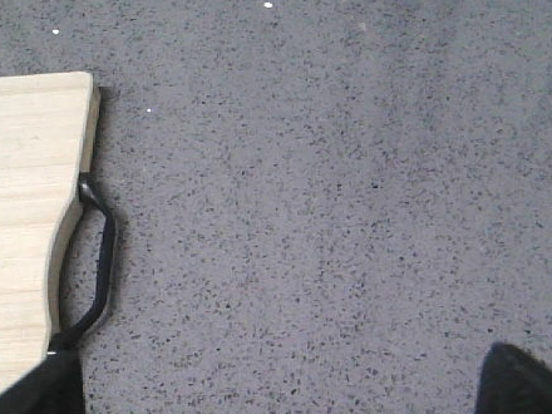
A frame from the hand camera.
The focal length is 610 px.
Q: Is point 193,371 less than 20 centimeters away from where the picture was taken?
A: no
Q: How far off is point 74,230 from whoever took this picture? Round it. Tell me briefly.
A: Estimated at 34 centimeters.
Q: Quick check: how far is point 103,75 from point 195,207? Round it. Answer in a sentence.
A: They're about 13 centimeters apart.
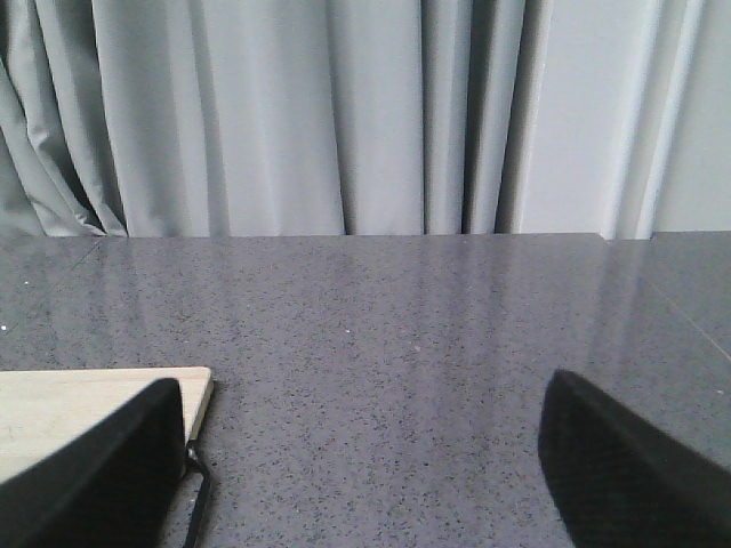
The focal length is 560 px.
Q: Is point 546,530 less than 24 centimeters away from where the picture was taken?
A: no
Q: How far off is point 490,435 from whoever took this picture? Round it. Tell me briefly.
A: Estimated at 42 centimeters.
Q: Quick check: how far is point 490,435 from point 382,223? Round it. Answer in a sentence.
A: They're about 41 centimeters apart.
